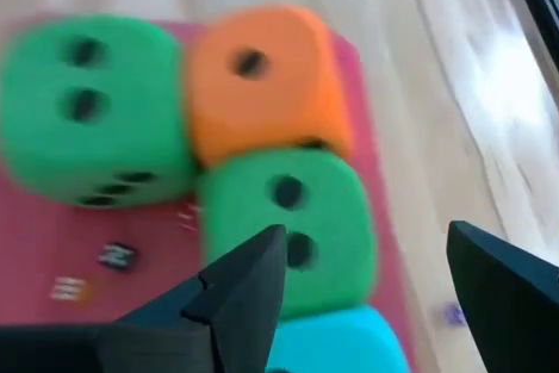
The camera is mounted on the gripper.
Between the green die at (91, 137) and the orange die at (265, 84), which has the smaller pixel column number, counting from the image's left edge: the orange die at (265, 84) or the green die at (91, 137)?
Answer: The green die.
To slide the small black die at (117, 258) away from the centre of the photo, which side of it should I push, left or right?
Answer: Right.
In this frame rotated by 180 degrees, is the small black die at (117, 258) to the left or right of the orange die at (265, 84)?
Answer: Right.
